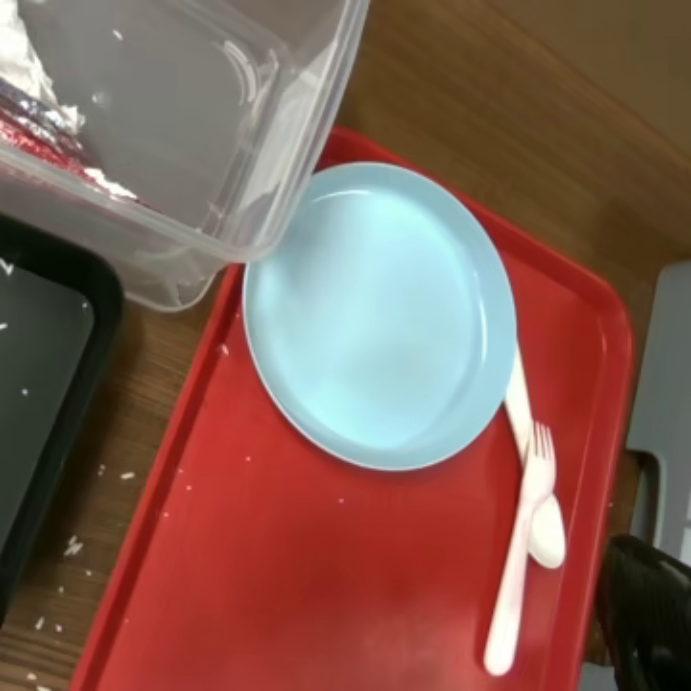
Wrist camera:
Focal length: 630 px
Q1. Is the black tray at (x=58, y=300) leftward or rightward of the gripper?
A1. left

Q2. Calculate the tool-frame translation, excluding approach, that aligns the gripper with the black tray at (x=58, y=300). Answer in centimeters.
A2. left 12.3 centimetres; down 4.5 centimetres

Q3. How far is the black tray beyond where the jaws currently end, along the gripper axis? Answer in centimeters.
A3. 22.3 centimetres

